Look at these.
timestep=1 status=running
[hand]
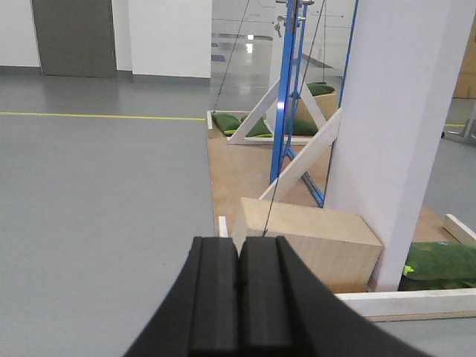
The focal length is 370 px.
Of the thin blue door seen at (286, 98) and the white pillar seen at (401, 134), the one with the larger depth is the thin blue door.
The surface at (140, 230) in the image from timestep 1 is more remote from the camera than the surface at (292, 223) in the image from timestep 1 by 45 cm.
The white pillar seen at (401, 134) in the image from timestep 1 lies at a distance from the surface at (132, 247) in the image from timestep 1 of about 116 cm.
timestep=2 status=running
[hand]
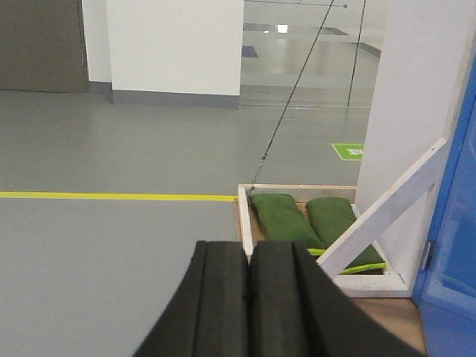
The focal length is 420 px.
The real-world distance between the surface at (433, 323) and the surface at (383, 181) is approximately 56 cm.
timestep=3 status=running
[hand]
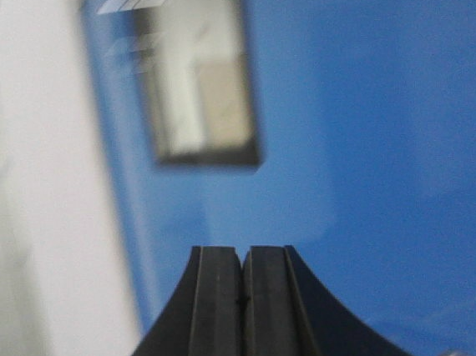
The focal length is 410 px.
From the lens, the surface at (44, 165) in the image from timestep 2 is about 223 cm away.
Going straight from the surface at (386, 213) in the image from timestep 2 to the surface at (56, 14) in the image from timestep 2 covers 292 cm.
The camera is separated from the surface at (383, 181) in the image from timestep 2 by 163 cm.
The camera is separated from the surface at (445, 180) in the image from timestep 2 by 121 cm.
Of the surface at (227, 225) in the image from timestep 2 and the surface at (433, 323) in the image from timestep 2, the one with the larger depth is the surface at (227, 225) in the image from timestep 2.
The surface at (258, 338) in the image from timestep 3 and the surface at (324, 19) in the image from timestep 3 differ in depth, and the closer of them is the surface at (258, 338) in the image from timestep 3.
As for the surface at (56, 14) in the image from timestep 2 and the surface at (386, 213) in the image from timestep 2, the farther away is the surface at (56, 14) in the image from timestep 2.
